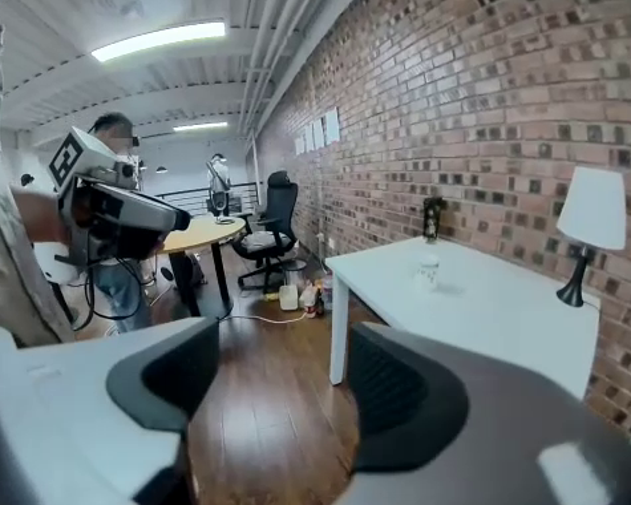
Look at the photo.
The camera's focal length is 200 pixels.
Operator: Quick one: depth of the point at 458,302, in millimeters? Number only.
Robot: 510
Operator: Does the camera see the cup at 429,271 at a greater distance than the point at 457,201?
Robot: nope
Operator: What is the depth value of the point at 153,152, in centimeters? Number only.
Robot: 357.3
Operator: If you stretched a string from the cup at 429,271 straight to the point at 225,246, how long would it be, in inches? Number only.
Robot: 132.4
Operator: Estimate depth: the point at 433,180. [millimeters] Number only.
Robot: 917
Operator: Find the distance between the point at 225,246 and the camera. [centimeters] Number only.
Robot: 331.8
